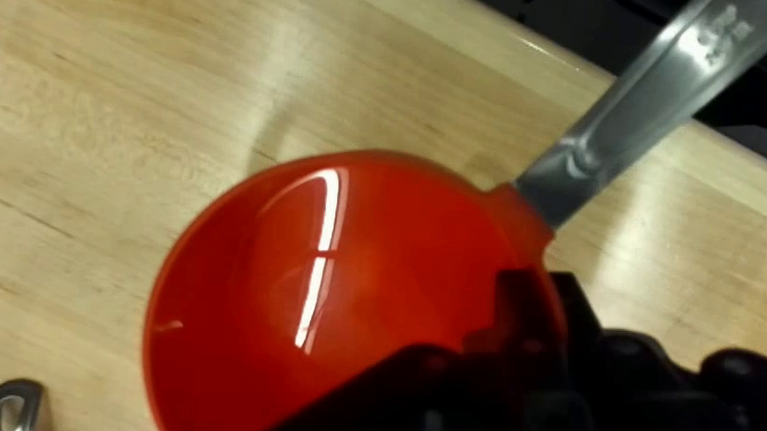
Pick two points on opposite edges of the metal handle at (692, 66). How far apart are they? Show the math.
Real size ≈ 1.8 cm
Endpoints: (658, 34), (719, 92)
Size in the image = √((719 − 658)² + (92 − 34)²) = 84 px
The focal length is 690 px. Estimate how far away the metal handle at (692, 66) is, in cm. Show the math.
Depth = focal length × real size / size in the image = 690 × 1.8 / 84 = 14.8 cm
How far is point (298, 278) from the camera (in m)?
0.179
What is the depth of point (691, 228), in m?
0.273
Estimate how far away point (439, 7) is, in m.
0.258
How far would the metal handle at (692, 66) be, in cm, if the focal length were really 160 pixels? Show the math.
Depth = focal length × real size / size in the image = 160 × 1.8 / 84 = 3.4 cm
